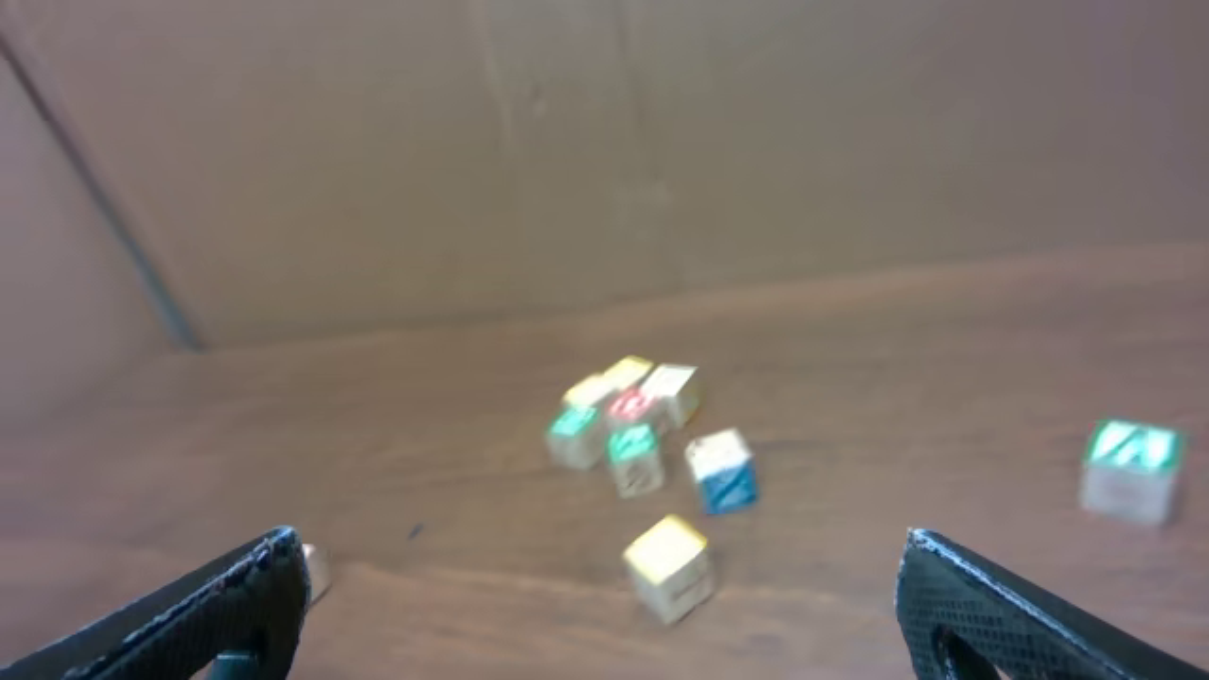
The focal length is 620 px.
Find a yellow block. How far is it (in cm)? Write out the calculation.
Location: (665, 548)
Edges: (641, 572), (688, 526)
Span in pixels = √((688 - 641)² + (572 - 526)²) = 66 px
True span ≈ 3.3 cm
Depth = focal length · true span / span in pixels = 620 · 3.3 / 66 = 31.0 cm
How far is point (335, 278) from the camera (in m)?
0.802
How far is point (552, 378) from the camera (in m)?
0.553
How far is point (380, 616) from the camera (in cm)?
34.9
